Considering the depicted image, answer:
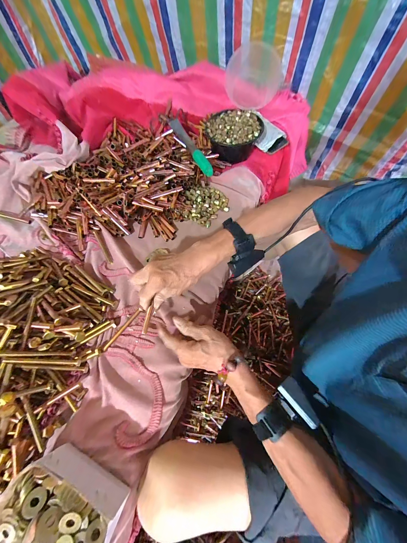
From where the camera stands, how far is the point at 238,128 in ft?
1.892

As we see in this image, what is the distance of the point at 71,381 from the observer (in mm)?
365

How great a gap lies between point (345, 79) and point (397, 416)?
0.918m

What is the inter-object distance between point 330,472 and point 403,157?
0.924 m

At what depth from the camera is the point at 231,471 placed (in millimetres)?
308

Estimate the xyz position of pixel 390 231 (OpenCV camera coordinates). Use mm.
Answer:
(216, -46, 235)

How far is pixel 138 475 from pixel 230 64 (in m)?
1.066

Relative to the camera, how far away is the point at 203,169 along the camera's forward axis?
548mm

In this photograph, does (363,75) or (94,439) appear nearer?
(94,439)

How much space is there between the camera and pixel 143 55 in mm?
762

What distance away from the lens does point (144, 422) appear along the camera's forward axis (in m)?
0.338

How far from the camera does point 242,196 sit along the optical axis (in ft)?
1.845

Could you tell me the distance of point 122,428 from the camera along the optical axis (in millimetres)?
339

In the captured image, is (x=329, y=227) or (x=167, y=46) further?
(x=167, y=46)

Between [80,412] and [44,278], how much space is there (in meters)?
0.261

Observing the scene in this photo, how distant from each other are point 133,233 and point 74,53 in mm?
920

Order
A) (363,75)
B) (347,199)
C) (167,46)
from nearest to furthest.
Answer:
(347,199) → (363,75) → (167,46)

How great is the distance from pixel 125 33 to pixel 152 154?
1.855ft

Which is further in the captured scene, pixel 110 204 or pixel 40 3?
pixel 40 3

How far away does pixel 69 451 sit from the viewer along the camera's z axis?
0.304 m

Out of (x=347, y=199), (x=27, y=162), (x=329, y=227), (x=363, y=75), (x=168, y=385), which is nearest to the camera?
(x=347, y=199)

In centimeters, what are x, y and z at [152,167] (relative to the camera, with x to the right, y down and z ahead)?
(-13.3, -27.2, 53.0)

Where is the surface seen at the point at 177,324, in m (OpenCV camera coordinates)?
(-0.047, 0.095, 0.362)
